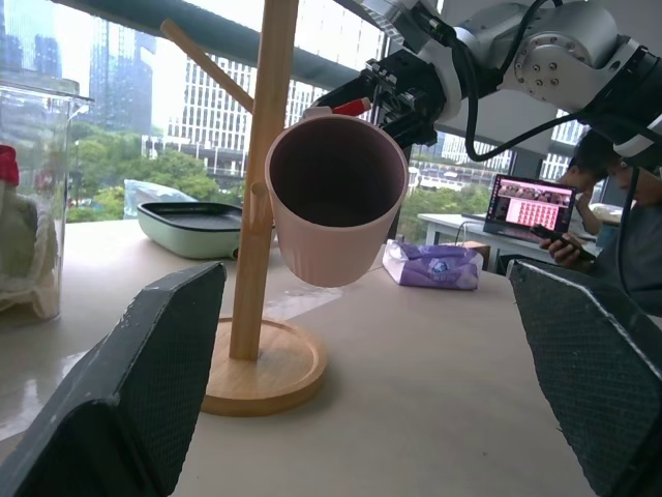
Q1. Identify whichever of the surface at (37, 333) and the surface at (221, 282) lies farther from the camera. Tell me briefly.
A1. The surface at (37, 333) is farther.

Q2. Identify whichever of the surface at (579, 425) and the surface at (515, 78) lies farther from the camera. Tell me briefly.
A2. The surface at (515, 78) is farther.

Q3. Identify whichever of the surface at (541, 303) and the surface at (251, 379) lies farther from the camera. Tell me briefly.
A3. The surface at (251, 379) is farther.

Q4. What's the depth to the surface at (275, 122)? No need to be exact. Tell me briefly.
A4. Looks like 26 centimeters.

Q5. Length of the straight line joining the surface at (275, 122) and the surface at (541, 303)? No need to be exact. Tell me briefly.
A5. I'd say 21 centimeters.

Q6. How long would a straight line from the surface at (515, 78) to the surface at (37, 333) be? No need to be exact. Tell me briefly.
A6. It comes to 43 centimeters.

